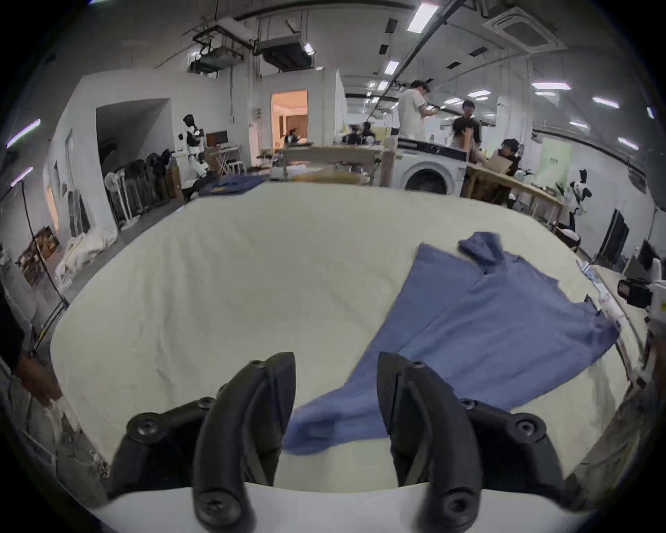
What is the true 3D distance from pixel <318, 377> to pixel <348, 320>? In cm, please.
8.9 centimeters

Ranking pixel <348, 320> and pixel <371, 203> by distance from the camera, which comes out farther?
pixel <371, 203>

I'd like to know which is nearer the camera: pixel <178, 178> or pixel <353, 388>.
pixel <353, 388>

